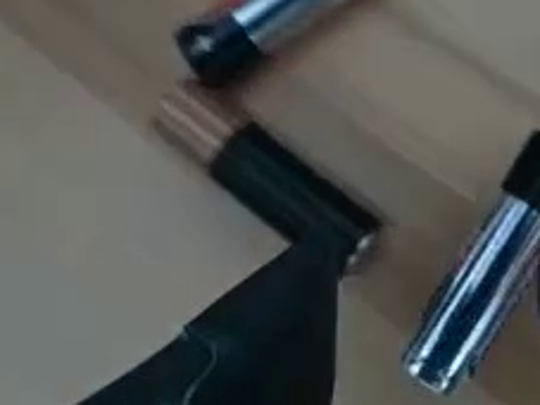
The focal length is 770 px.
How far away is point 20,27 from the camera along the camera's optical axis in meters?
0.177

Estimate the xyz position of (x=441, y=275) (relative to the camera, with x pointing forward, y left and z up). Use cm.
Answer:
(14.4, -3.2, -1.4)

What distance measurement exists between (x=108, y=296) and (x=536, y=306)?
86 millimetres

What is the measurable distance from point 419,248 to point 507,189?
21 millimetres

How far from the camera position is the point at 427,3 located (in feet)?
0.484

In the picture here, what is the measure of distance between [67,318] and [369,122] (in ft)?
0.245

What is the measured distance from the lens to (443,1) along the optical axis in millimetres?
146

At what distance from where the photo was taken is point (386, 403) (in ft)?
0.481

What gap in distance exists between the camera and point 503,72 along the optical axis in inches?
5.59

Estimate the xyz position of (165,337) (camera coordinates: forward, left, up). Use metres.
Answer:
(0.162, 0.020, -0.026)

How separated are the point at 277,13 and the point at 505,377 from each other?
8.0cm

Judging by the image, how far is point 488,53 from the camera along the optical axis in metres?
0.143

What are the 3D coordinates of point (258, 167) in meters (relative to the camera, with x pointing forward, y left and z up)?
(0.146, 0.002, 0.007)

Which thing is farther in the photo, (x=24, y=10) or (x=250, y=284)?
(x=24, y=10)

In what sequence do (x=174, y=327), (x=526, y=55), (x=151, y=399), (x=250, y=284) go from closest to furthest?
1. (x=151, y=399)
2. (x=250, y=284)
3. (x=526, y=55)
4. (x=174, y=327)

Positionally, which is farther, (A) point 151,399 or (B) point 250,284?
(B) point 250,284

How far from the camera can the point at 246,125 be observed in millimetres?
151

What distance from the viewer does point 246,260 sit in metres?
0.157

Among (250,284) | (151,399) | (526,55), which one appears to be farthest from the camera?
(526,55)

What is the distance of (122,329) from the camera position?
0.541ft

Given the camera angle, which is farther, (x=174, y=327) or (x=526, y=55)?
(x=174, y=327)

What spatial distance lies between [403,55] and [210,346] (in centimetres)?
9.3
